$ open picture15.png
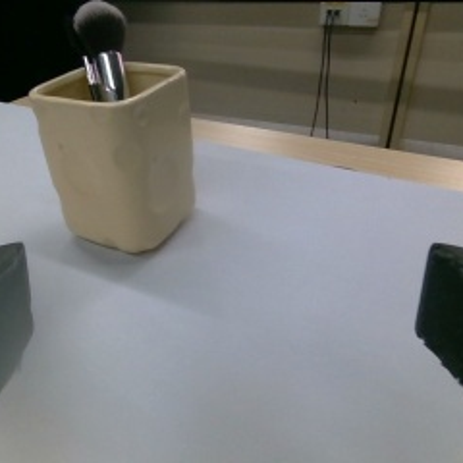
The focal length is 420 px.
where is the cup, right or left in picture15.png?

left

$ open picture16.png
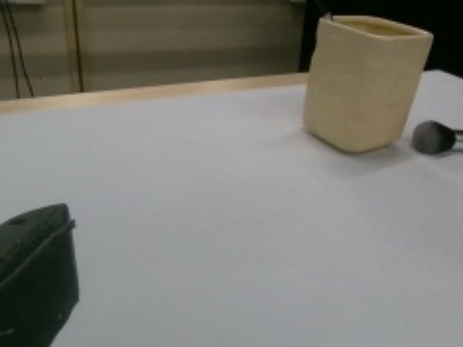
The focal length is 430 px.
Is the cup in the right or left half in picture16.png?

right

